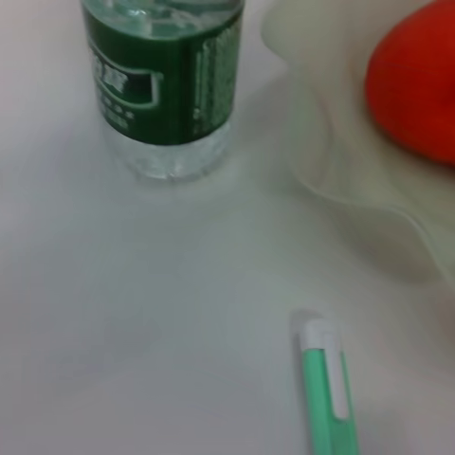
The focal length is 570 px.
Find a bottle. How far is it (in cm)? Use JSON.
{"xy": [166, 86], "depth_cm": 20.8}
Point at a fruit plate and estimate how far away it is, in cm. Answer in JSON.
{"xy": [337, 172], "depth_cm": 26.3}
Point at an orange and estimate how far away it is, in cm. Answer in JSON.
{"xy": [441, 86], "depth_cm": 23.4}
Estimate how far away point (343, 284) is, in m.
0.235
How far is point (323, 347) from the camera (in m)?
0.219
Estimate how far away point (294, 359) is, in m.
0.217
